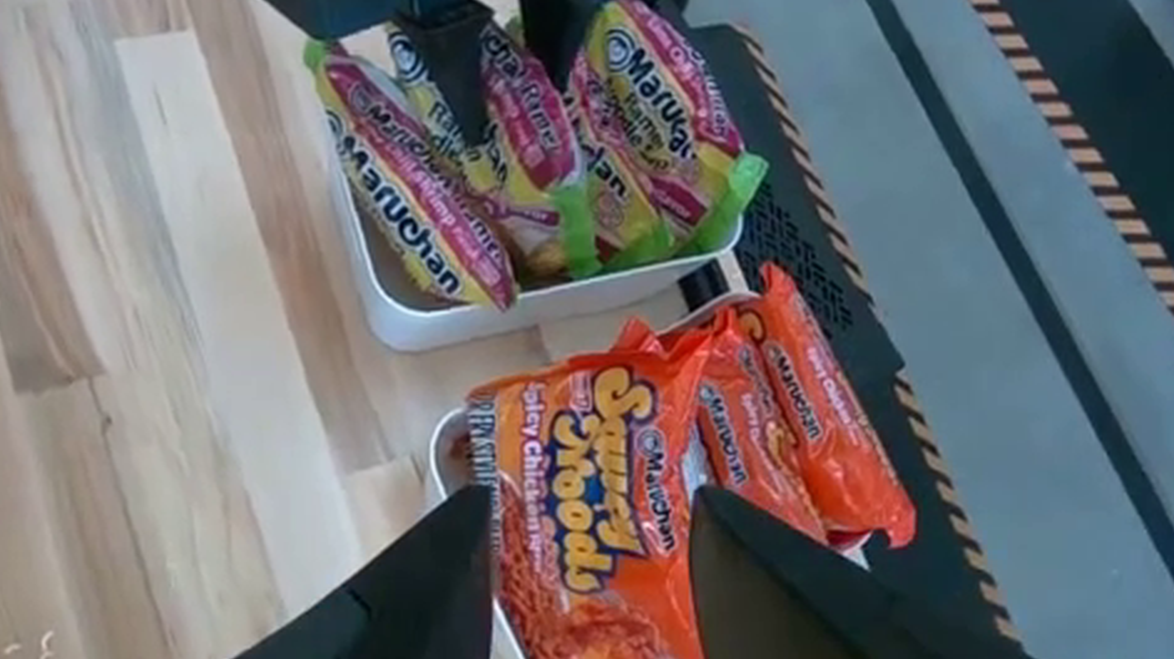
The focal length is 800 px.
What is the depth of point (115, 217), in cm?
41.6
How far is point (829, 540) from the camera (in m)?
0.388
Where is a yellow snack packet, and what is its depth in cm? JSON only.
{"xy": [406, 195], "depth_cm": 34.2}
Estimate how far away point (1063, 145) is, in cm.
187.4
